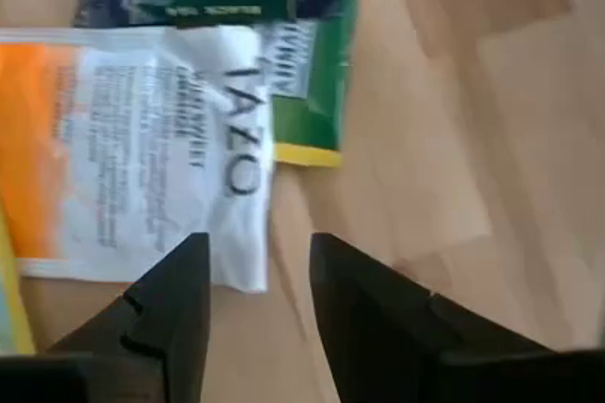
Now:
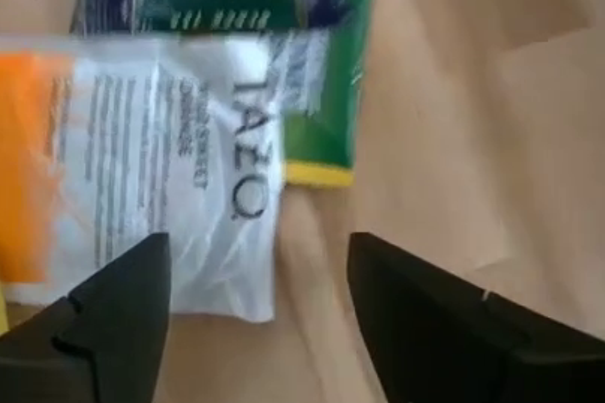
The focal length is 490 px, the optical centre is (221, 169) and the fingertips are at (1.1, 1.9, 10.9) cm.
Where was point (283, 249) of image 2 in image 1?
[274, 222]
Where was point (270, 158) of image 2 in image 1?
[261, 139]
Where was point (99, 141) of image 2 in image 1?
[102, 126]
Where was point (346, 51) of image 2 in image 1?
[334, 38]
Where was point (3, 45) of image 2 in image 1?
[12, 38]
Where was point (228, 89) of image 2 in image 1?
[221, 75]
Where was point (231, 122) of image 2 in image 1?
[224, 106]
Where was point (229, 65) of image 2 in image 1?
[222, 53]
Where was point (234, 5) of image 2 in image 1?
out of view
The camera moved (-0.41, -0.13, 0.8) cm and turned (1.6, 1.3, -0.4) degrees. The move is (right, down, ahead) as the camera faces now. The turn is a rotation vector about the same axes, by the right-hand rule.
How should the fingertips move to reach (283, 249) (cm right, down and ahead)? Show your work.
In image 1: (274, 222)
Lens distortion: small
Without the rotation = (274, 222) rotated by (-1.6, -1.3, 0.4) degrees = (263, 236)
Parallax in x = 263 - 283 = -20 px
Pixels from centre = 263 - 221 = 42 px
Depth = (focal length × move right - pixels from centre × move ahead) / parallax = (490 × (-0.41) - 42 × 0.8) / (-20) = (-200.9 - 33.6) / (-20) = -234.5 / (-20) = 11.7 cm
Right of the camera = (x - centre x) × depth / focal length = (283 - 221) × 11.7 / 490 = 1.5 cm
Down from the camera = (y - centre y) × depth / focal length = (249 - 169) × 11.7 / 490 = 1.9 cm
From the fingertips = (right, down, depth) - fingertips = (1.5, 1.9, 11.7) - (1.1, 1.9, 10.9) = (0.4, 0.0, 0.8) cm
If I closed now, would that point be between the fingertips? maybe
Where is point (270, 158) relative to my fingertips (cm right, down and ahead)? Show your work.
In image 1: (261, 139)
Lens distortion: small
Without the rotation = (261, 139) rotated by (-1.6, -1.3, 0.4) degrees = (250, 153)
Parallax in x = 250 - 270 = -20 px
Pixels from centre = 250 - 221 = 29 px
Depth = (focal length × move right - pixels from centre × move ahead) / parallax = (490 × (-0.41) - 29 × 0.8) / (-20) = (-200.9 - 23.2) / (-20) = -224.1 / (-20) = 11.2 cm
Right of the camera = (x - centre x) × depth / focal length = (270 - 221) × 11.2 / 490 = 1.1 cm
Down from the camera = (y - centre y) × depth / focal length = (158 - 169) × 11.2 / 490 = -0.3 cm
From the fingertips = (right, down, depth) - fingertips = (1.1, -0.3, 11.2) - (1.1, 1.9, 10.9) = (0.0, -2.2, 0.3) cm
If I closed now, would that point be between the fingertips? no
